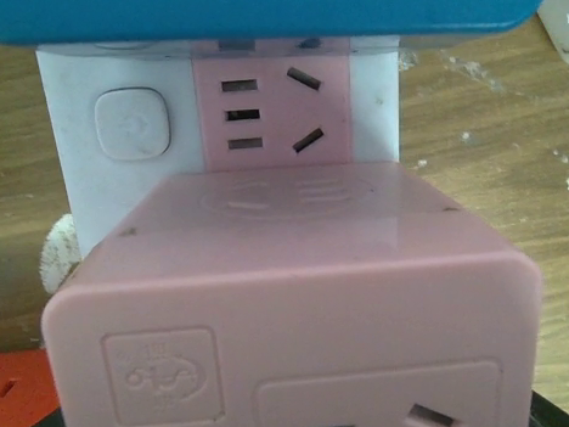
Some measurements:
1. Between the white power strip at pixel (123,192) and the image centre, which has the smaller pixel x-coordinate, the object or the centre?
the object
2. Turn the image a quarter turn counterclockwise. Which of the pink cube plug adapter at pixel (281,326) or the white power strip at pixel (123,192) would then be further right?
the pink cube plug adapter
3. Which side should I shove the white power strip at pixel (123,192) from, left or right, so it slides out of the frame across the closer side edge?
right
